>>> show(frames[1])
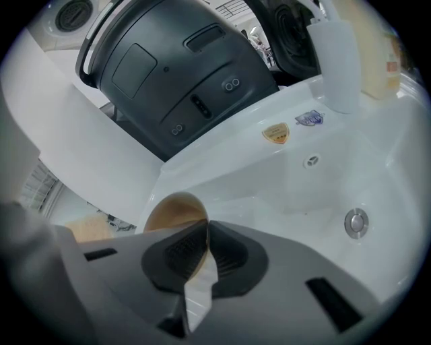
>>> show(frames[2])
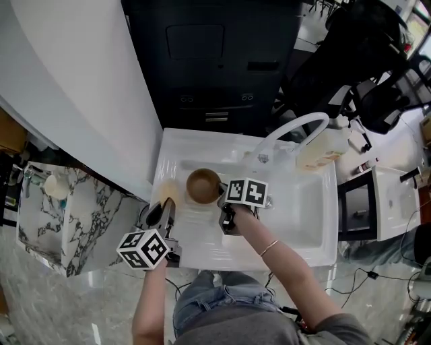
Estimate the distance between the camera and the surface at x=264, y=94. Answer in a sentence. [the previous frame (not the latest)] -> The surface at x=264, y=94 has a depth from the camera of 26.4 cm.
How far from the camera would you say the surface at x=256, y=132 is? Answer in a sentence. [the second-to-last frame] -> The distance from the camera to the surface at x=256, y=132 is 15.1 cm.
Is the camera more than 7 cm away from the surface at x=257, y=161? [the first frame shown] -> yep
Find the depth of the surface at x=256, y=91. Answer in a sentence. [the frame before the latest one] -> Along the camera's viewing axis, the surface at x=256, y=91 is 25.6 cm out.
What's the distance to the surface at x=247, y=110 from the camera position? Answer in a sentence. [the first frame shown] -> Seen from the camera, the surface at x=247, y=110 lies at a depth of 16.5 cm.
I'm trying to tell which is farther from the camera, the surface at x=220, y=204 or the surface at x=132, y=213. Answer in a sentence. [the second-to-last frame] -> Comparing how far the surface at x=220, y=204 and the surface at x=132, y=213 are from the camera, the farther is the surface at x=132, y=213.
